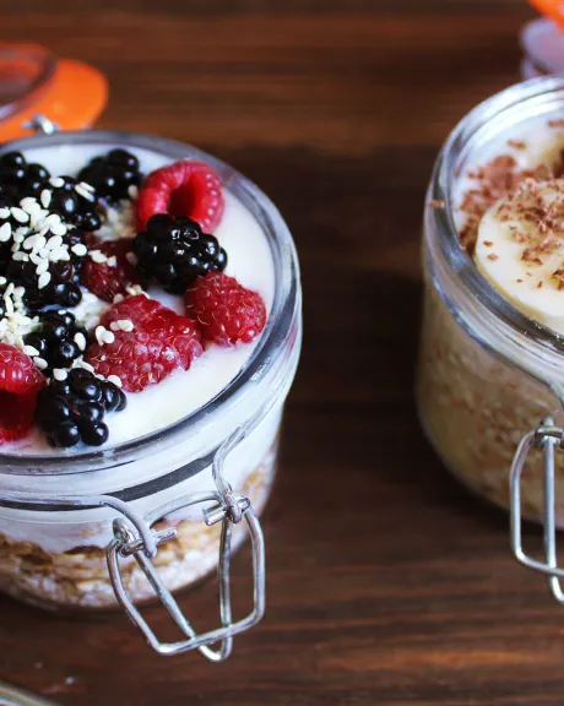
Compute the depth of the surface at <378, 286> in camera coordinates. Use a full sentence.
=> The surface at <378, 286> lies at roughly 401 mm from the camera.
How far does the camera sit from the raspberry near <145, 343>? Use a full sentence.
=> Looking through the camera, the raspberry near <145, 343> is about 296 mm away.
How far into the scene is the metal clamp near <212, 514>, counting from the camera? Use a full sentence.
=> The camera is separated from the metal clamp near <212, 514> by 287 mm.
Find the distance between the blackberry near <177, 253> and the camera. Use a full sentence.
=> In camera coordinates, the blackberry near <177, 253> has a depth of 305 mm.
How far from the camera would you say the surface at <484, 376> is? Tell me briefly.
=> The depth of the surface at <484, 376> is 325 mm.
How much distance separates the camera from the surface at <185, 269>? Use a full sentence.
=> The picture puts the surface at <185, 269> at a depth of 307 mm.
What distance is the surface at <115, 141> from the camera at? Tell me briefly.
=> The surface at <115, 141> is at a depth of 352 mm.
